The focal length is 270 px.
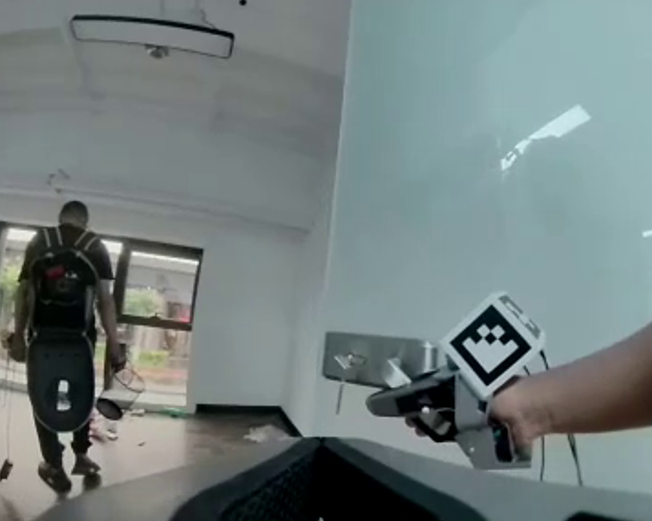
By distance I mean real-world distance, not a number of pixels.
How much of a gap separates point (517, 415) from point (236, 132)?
347.5cm

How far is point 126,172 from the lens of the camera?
2518 mm

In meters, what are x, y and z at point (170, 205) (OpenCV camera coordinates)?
(-1.482, -0.560, 2.444)

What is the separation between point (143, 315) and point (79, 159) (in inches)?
73.62

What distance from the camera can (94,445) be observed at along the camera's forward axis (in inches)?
55.17

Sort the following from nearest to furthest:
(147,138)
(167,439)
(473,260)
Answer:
(473,260), (167,439), (147,138)

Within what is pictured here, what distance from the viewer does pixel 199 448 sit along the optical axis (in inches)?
69.96

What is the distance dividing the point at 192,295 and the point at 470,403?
313.4 cm

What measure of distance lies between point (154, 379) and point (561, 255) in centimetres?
349.9

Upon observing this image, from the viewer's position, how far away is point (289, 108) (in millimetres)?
2852

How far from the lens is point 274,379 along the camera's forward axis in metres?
2.96

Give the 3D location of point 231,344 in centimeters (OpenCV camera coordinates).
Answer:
(-104.9, 91.3, 282.8)

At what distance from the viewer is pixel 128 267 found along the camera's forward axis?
8.805 ft

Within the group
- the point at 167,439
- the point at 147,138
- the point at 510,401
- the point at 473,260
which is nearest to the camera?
the point at 510,401

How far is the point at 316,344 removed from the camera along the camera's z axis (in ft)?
7.56

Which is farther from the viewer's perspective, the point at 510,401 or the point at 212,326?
the point at 212,326

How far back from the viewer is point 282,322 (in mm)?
3080

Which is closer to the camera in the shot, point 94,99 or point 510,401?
point 510,401

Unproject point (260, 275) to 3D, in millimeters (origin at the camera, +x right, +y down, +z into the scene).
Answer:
(-742, 158, 3054)

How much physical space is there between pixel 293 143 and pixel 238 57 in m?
1.18

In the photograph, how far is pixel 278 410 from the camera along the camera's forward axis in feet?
9.57

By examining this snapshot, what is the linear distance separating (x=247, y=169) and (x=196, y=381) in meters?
2.43

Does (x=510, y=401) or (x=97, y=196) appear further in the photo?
(x=97, y=196)
